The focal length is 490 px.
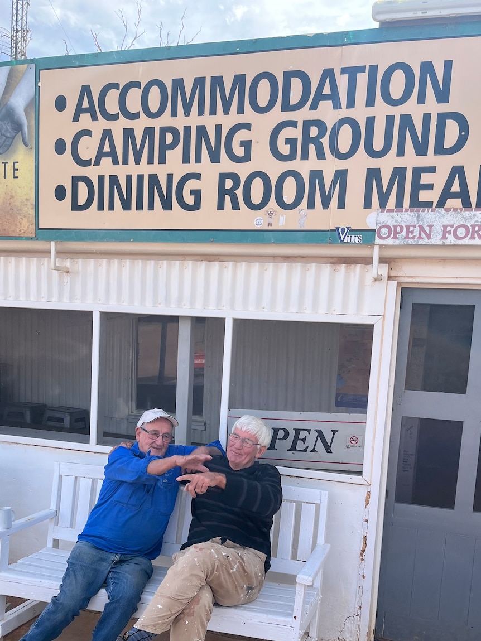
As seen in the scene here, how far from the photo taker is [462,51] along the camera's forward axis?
2.74 meters

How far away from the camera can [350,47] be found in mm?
2891

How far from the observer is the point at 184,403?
3461 millimetres

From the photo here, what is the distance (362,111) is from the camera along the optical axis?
290 centimetres

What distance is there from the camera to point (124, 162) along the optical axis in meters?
3.30

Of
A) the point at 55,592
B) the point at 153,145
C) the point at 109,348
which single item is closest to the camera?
the point at 55,592

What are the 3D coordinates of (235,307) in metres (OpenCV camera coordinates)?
(-0.04, -0.09, 3.27)

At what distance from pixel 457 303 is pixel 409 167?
2.87 ft

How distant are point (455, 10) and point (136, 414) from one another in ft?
16.5

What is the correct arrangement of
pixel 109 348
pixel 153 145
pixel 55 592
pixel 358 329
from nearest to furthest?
pixel 55 592 < pixel 153 145 < pixel 358 329 < pixel 109 348

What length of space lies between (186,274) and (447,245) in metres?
1.64

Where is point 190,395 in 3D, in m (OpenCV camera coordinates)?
(-0.35, 0.53, 3.49)

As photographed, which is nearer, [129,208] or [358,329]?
[129,208]

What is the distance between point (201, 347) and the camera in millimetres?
5602

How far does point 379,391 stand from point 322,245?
3.16 ft

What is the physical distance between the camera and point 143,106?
325 centimetres

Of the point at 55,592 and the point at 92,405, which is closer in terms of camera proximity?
the point at 55,592

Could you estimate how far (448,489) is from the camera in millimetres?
3084

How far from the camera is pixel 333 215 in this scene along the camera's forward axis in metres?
2.97

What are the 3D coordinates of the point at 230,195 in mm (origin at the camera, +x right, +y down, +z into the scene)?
(-62, -792, 3131)

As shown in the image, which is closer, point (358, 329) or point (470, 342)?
point (470, 342)

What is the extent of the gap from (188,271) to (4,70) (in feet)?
6.49

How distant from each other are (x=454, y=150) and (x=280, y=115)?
1.03m
